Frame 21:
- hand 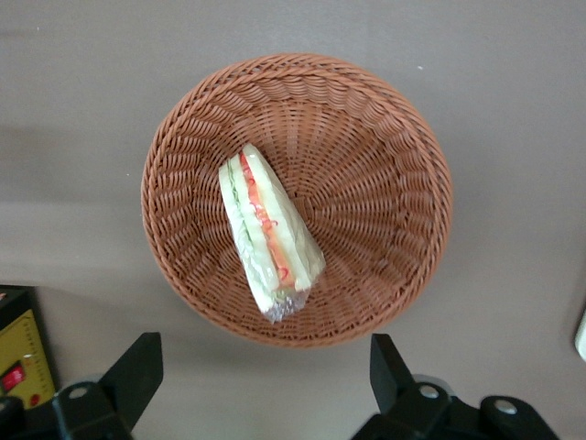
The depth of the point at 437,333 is 43.6 cm.
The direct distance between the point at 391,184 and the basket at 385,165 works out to 2.1 cm.
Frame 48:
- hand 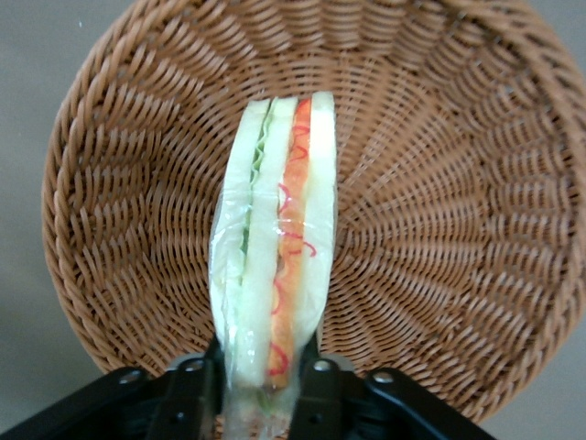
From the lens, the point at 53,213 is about 18.3 cm away.
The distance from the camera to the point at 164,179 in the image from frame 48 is 21.8 cm.
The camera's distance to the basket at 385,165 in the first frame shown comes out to 35.4 cm.
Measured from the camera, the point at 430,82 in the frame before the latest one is 33.5 cm away.
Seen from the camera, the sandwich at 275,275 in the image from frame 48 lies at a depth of 14.2 cm.
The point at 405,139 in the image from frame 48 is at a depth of 21.0 cm.
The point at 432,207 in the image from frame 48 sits 22.2 cm from the camera.
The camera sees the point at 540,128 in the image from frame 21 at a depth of 34.4 cm.
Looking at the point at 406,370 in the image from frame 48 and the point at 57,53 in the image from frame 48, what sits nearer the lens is the point at 57,53 in the image from frame 48.
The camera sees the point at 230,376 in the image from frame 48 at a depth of 13.0 cm.
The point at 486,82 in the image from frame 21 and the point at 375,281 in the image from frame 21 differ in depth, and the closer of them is the point at 486,82 in the image from frame 21.
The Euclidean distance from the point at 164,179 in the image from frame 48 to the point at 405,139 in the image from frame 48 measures 14.8 cm.
